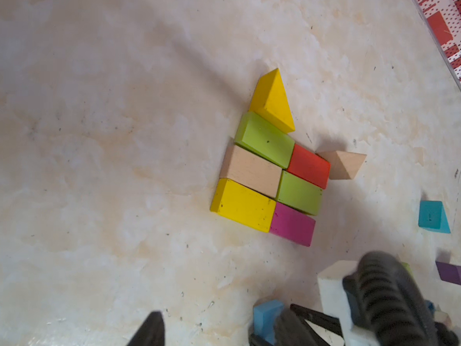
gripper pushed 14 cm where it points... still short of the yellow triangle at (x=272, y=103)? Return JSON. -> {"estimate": true}
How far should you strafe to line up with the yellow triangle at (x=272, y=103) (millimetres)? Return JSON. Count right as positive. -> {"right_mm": 49}
